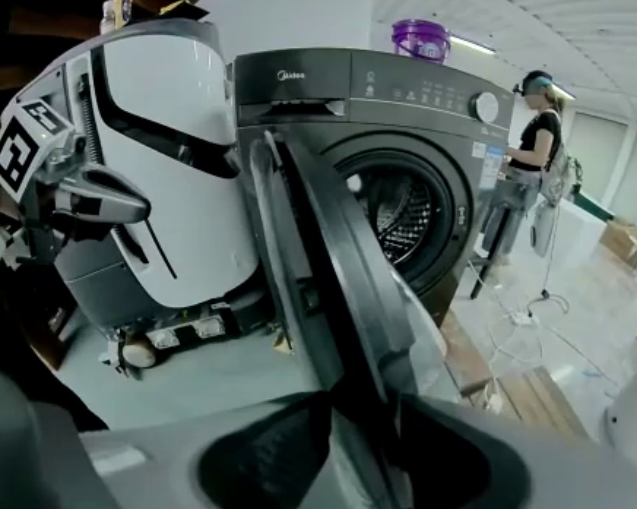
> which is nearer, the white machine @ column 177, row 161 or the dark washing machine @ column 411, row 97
dark washing machine
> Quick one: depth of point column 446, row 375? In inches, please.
24.3
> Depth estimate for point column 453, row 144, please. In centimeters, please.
39.2
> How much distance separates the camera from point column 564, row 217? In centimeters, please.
151.3
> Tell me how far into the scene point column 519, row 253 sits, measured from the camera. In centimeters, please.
174.0
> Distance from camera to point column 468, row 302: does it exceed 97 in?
No.
